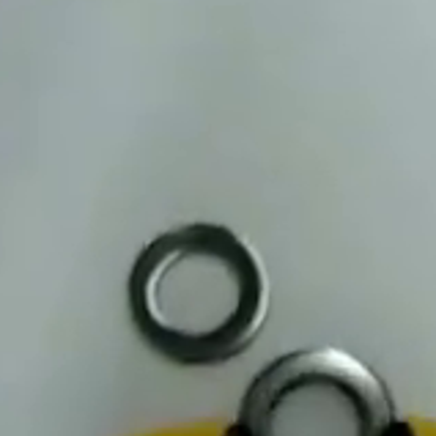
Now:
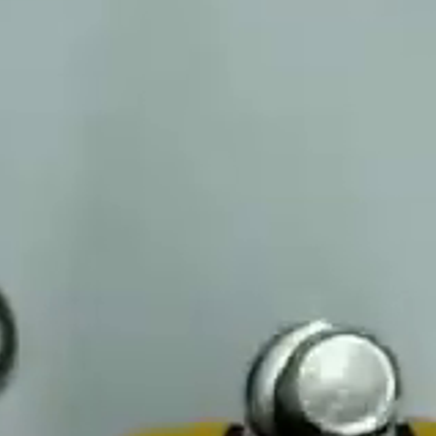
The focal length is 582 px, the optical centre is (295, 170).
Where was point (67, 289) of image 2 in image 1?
[311, 250]
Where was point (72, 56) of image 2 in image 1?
[320, 3]
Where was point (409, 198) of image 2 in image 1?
out of view
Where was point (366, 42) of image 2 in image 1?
out of view
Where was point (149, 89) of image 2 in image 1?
[409, 50]
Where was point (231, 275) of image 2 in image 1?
out of view
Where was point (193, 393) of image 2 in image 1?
out of view
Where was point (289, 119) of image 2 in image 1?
out of view
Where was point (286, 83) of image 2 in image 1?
out of view
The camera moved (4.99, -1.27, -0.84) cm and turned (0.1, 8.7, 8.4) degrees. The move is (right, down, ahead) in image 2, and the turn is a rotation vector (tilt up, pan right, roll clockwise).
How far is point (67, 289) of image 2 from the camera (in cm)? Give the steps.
Same point in image 1: (311, 250)
Lens distortion: too large to triangulate
Depth by eye ≈ 15.5 cm
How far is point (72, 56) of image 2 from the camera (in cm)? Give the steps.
Same point in image 1: (320, 3)
Lens distortion: too large to triangulate
Depth by eye ≈ 18.9 cm
